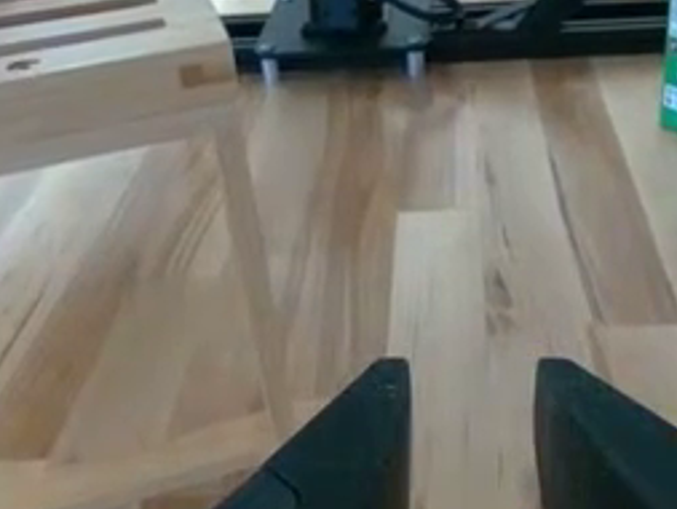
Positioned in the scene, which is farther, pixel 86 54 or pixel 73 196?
pixel 73 196

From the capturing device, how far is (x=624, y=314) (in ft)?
1.246

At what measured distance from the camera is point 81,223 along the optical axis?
497mm

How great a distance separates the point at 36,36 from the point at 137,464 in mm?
162

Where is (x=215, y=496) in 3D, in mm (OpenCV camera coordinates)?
(-45, 90, 326)

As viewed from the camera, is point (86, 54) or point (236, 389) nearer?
point (86, 54)

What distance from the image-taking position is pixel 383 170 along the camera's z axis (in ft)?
1.676

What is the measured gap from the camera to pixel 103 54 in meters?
0.245

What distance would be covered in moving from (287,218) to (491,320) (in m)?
0.140

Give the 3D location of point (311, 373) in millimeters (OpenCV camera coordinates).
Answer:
(-11, 51, 374)

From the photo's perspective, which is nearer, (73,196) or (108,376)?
(108,376)

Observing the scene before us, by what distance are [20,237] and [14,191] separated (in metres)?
0.055

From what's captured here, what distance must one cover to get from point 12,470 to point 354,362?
14.2cm

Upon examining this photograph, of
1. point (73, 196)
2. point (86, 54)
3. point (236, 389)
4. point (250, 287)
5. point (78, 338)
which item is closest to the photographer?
point (86, 54)

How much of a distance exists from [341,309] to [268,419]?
0.081 meters

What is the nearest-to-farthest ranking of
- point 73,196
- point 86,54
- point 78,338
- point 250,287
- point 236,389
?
point 86,54, point 250,287, point 236,389, point 78,338, point 73,196

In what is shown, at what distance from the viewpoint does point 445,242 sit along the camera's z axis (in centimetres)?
44.4

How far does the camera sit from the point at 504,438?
1.085ft

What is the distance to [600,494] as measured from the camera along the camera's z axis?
0.259 feet

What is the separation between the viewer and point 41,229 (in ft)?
1.625

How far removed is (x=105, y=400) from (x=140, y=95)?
172mm

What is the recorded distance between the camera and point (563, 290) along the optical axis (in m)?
0.399

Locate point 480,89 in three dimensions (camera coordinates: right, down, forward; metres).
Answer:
(0.098, -0.112, 0.587)
